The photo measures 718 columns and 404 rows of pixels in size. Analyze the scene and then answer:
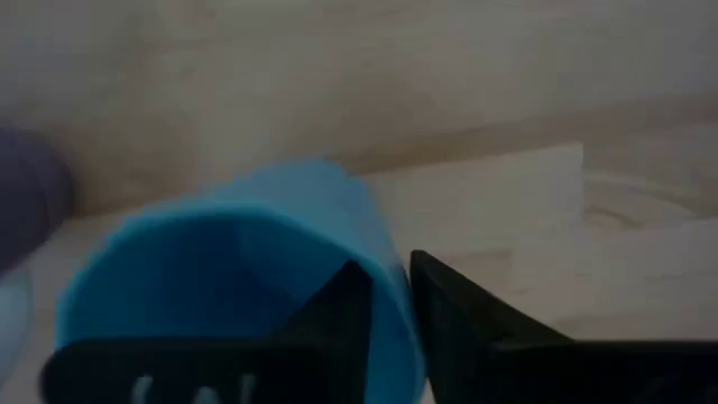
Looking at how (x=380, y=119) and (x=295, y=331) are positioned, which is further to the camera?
(x=380, y=119)

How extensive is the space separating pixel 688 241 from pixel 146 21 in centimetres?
27.0

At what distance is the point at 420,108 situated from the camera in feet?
0.525

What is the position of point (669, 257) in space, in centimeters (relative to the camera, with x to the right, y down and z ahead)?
(15.4, 2.6, 18.0)

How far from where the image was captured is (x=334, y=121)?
16.3cm

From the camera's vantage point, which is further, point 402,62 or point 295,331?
point 402,62

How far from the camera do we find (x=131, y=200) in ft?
0.580

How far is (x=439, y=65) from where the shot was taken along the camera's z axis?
0.154 meters

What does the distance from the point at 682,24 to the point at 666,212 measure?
0.272 feet

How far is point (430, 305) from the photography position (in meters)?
0.083

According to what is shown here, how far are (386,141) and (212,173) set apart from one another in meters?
0.083

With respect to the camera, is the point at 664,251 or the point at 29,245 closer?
the point at 29,245

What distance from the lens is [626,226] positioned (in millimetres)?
175

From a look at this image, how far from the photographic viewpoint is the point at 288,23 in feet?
0.493

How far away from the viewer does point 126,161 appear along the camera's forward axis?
0.560 ft

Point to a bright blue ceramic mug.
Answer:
[224, 269]

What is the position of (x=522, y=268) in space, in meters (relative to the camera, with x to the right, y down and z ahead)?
(0.082, 0.032, 0.183)

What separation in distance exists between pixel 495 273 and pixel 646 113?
9.8 cm
